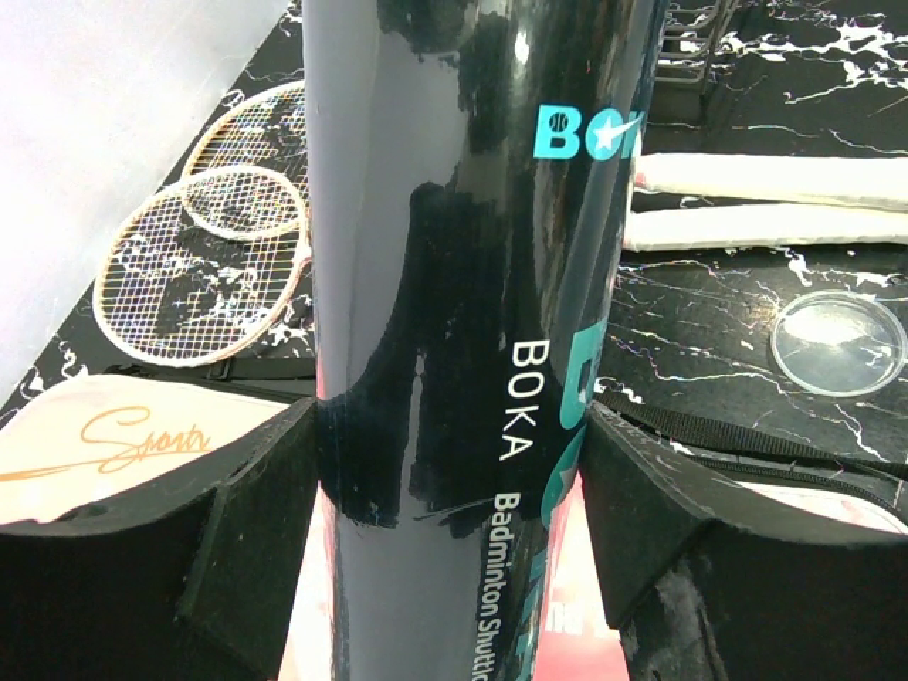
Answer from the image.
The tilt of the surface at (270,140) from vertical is 87°.
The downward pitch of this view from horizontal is 60°.
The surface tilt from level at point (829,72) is 0°.
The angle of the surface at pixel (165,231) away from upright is 86°.
